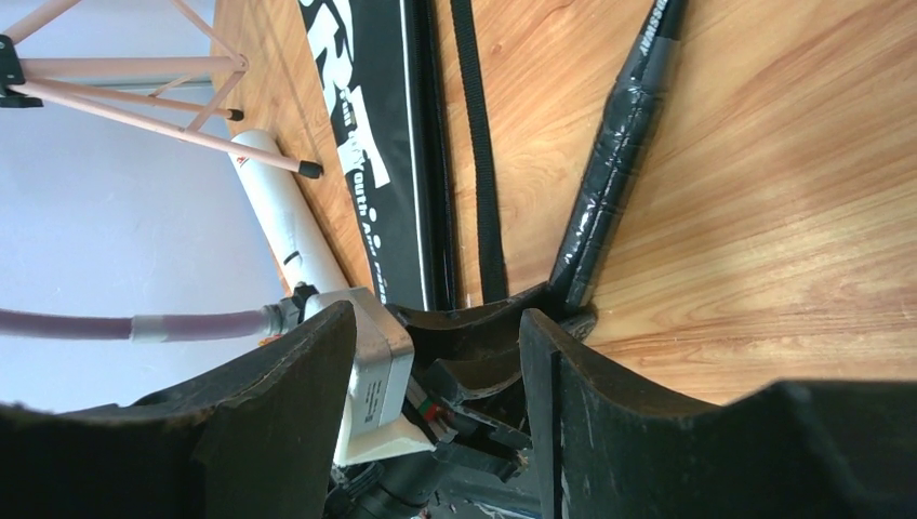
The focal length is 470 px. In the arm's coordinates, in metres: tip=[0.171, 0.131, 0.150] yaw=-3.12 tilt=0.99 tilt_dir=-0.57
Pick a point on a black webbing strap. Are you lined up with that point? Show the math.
Black webbing strap: at (491, 262)
Where the gripper would land, going straight down: (666, 223)
Offset right in the image ≈ -0.124 m
Offset up in the image ≈ -0.060 m
Image right, in the arm's axes = (cos(yaw), sin(yaw)) = (cos(-3.12), sin(-3.12)) = (-1.000, -0.022)
Image up, in the arm's axes = (-sin(yaw), cos(yaw)) = (0.022, -1.000)
Move = offset right × image right + offset up × image up = -0.124 × (-1.000, -0.022) + (-0.060) × (0.022, -1.000) = (0.123, 0.063) m
Goal = tip + move = (0.171, 0.131) + (0.123, 0.063) = (0.294, 0.194) m
Distance to move = √(0.123² + 0.063²) = 0.138 m
Lined up (within 0.02 m)? 0.138 ≥ 0.02, so no
